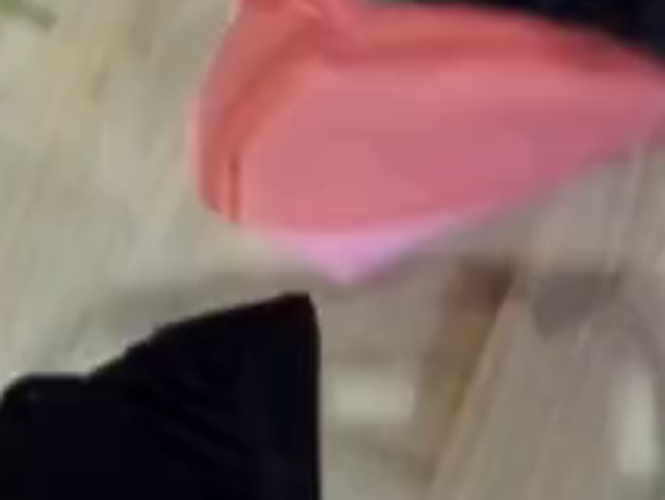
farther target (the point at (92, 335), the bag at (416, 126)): The point at (92, 335)
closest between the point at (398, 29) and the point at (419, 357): The point at (398, 29)
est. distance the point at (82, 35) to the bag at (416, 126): 14 centimeters
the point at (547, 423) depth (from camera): 34 centimeters
